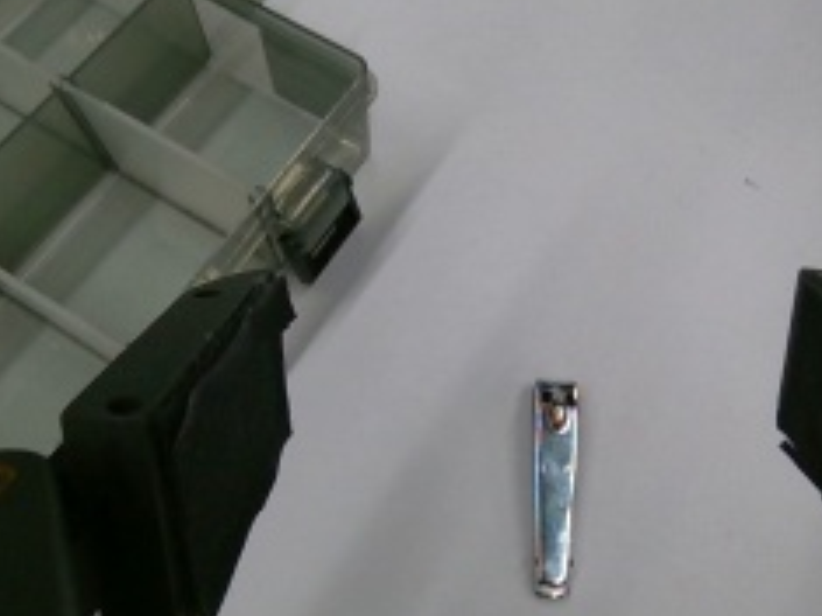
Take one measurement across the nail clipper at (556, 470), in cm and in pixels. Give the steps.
True size ≈ 5.6 cm
Endpoints: (556, 383), (556, 596)
Size in the image = 596 - 383 = 213 px
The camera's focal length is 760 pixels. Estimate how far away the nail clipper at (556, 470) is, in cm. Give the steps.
Distance = focal length * true size / size in the image = 760 * 5.6 / 213 = 20.0 cm
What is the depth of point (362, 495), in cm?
20.3
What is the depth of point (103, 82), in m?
0.206
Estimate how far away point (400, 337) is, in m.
0.220
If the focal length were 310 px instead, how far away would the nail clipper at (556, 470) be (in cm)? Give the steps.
Distance = focal length * true size / size in the image = 310 * 5.6 / 213 = 8.2 cm
